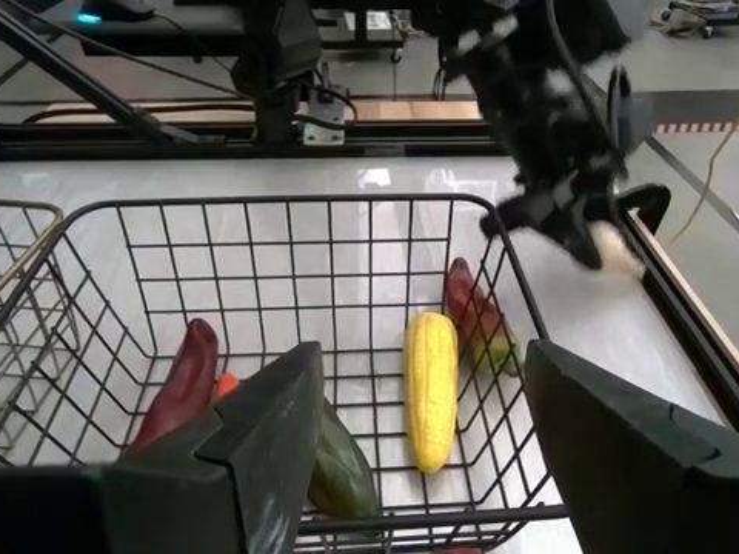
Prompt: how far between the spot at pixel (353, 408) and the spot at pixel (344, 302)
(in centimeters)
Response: Around 11.2 centimetres.

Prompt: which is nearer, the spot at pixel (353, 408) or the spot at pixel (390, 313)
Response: The spot at pixel (353, 408).

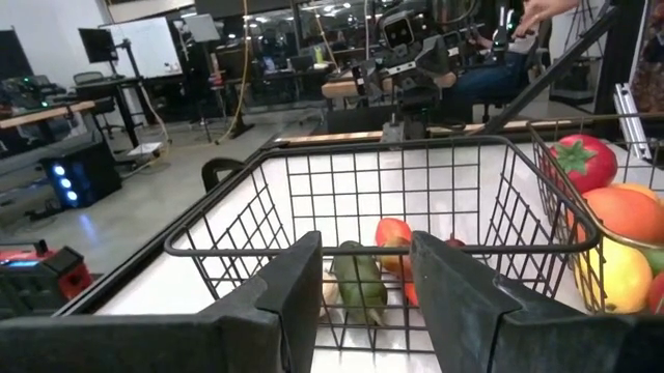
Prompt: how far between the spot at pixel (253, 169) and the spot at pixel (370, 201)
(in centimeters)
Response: Around 28.1 centimetres.

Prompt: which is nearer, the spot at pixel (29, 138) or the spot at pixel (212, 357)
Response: The spot at pixel (212, 357).

